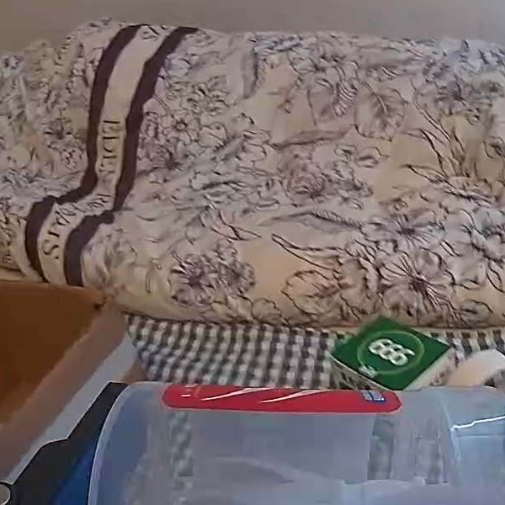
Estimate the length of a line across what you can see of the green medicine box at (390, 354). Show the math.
True size ≈ 11.1 cm
Edges: (331, 354), (453, 354)
Apparent size = 453 - 331 = 122 px
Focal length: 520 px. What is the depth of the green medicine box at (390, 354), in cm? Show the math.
Depth = focal length * true size / apparent size = 520 * 11.1 / 122 = 47.3 cm
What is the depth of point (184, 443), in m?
0.095
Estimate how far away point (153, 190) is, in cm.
82.2
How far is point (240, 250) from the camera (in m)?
0.651
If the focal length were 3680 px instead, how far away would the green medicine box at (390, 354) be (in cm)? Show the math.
Depth = focal length * true size / apparent size = 3680 * 11.1 / 122 = 334.8 cm
